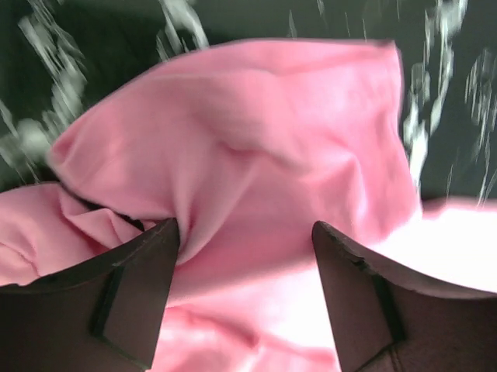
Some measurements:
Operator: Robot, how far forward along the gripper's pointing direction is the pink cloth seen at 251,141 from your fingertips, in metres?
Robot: roughly 0.021 metres
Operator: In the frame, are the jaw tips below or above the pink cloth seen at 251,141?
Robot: below
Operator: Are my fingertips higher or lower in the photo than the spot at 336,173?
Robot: lower
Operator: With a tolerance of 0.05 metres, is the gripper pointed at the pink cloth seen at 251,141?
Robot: yes
